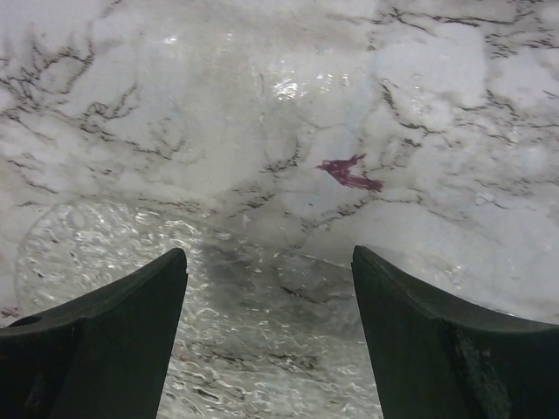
Tell me the distance from the camera to pixel column 73, row 303. No need to be exact. Tell me briefly.

Close to 9 cm.

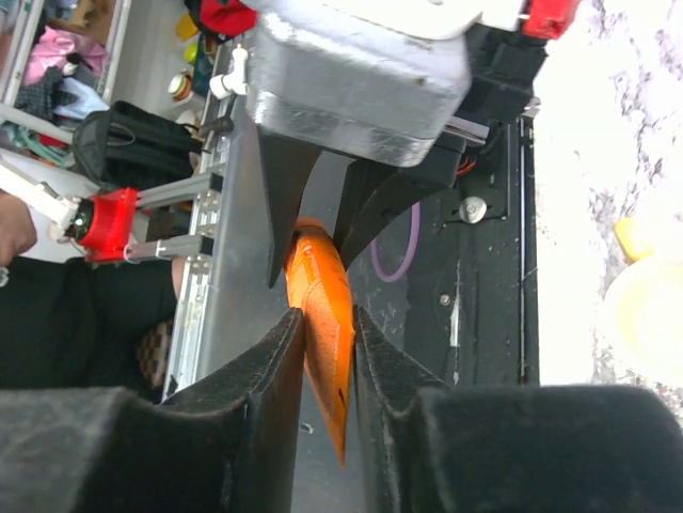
Tell me the distance from the camera to pixel column 548, row 114. No need to be exact. Tell me briefly.

Close to 43 cm.

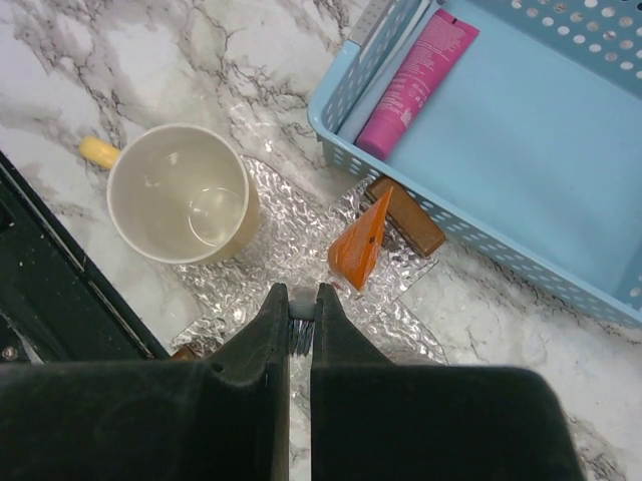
Tell me the distance from the camera to pixel column 188, row 107. No need to be exact. Tell me briefly.

Close to 33 cm.

